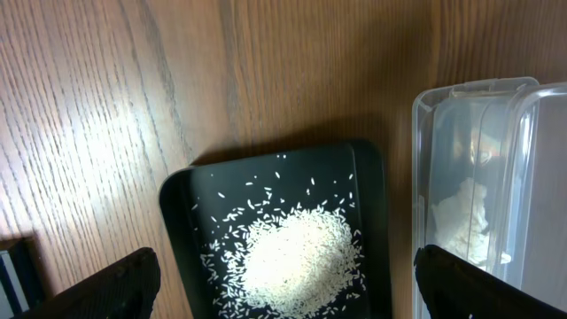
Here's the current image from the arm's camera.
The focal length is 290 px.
How big is the sideways gap from the hand to the black tray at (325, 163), and which way?
About 0.039 m to the right, I think.
How far past the fingertips, in the pointing direction, is the black tray?
Close to 0.179 m.
